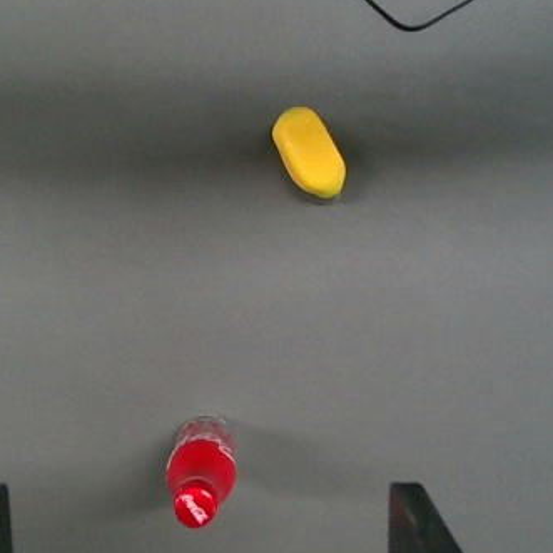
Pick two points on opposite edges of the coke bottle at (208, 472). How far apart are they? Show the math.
Physical span ≈ 5.1 cm
Edges: (166, 472), (236, 472)
Span in the image = 236 − 166 = 70 px
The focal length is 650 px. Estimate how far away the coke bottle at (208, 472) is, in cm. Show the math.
Distance = focal length × physical span ÷ span in the image = 650 × 5.1 ÷ 70 = 47.4 cm
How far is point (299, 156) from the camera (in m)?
0.556
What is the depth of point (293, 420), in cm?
59.2
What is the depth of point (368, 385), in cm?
59.4
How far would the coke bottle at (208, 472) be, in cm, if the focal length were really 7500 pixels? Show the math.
Distance = focal length × physical span ÷ span in the image = 7500 × 5.1 ÷ 70 = 546.4 cm
